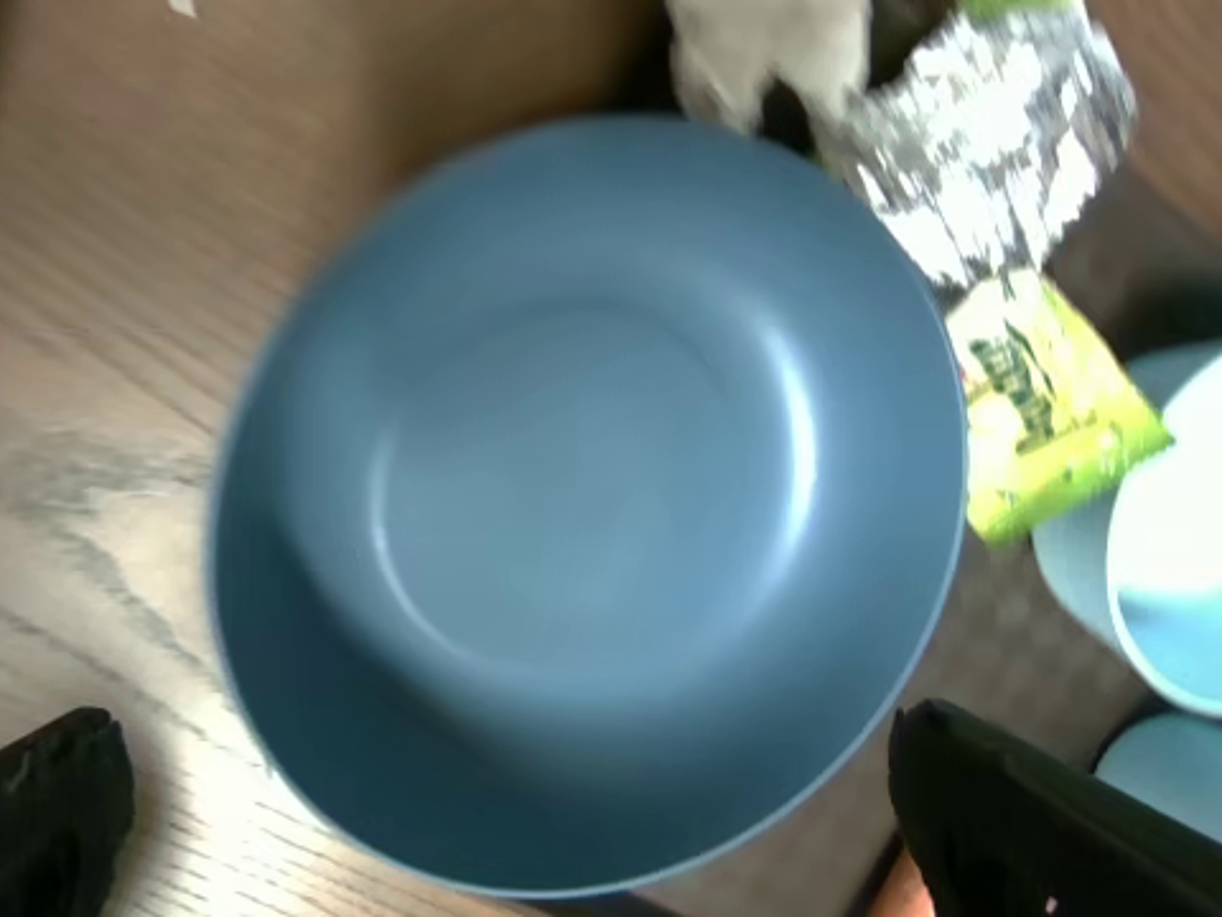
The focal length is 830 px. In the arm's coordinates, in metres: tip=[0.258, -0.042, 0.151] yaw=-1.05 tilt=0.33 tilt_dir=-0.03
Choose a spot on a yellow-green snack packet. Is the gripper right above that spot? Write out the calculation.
Yellow-green snack packet: pixel (1065, 424)
Spot straight below the gripper: (409, 489)
Gap right in the image ≈ 0.183 m
Gap up in the image ≈ 0.021 m
Image right, in the arm's axes = (cos(yaw), sin(yaw)) = (cos(-1.05), sin(-1.05)) = (0.498, -0.867)
Image up, in the arm's axes = (-sin(yaw), cos(yaw)) = (0.867, 0.498)
Move = gap right * image right + gap up * image up = 0.183 * (0.498, -0.867) + 0.021 * (0.867, 0.498) = (0.109, -0.148) m
New position = tip + move = (0.258, -0.042) + (0.109, -0.148) = (0.367, -0.190) m
Distance to move = sqrt(0.109^2 + (-0.148)^2) = 0.184 m
Lined up (within 0.02 m)? 0.184 >= 0.02, so no
